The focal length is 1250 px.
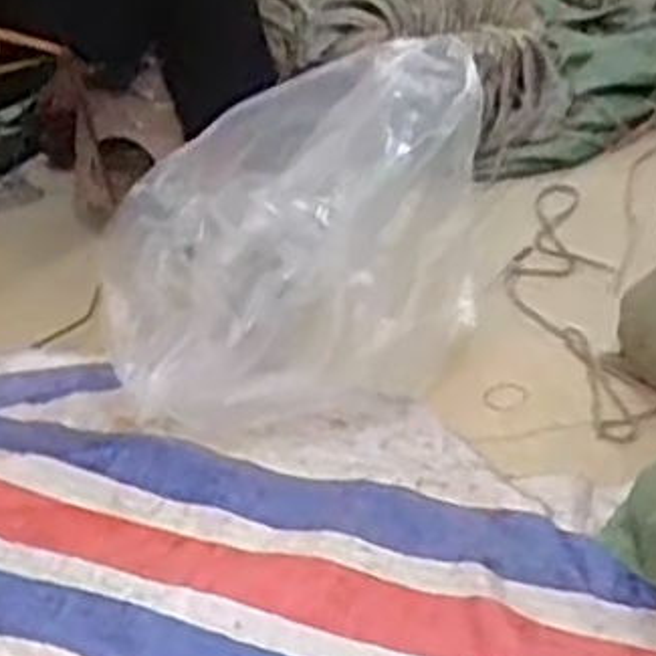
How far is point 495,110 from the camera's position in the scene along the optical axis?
180.6 centimetres

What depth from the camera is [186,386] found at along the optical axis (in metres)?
1.353

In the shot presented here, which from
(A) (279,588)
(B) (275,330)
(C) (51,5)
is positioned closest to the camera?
(A) (279,588)

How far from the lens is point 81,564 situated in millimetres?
1221

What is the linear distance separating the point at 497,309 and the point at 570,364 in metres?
0.114

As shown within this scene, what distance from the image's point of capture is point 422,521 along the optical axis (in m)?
1.257

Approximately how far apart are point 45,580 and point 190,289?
0.346 meters

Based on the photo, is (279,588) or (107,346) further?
(107,346)

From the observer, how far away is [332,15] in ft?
5.834

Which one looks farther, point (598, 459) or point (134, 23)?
point (134, 23)

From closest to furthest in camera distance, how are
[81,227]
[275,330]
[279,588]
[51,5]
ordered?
[279,588]
[275,330]
[51,5]
[81,227]

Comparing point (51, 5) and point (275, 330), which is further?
point (51, 5)

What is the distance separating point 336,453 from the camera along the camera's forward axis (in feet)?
4.459

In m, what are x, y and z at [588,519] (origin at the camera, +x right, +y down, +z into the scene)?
(0.262, 0.194, 1.259)

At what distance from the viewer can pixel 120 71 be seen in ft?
5.265

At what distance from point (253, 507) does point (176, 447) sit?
5.35 inches

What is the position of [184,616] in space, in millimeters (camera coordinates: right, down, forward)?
(-135, 273, 1157)

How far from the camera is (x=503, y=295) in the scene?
1.553m

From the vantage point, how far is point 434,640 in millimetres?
1134

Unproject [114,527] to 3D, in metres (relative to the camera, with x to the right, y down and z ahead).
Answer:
(-0.222, 0.207, 1.276)

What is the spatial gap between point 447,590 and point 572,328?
17.91 inches

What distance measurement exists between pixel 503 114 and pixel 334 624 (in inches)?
36.08

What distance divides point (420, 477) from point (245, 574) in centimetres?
22.5
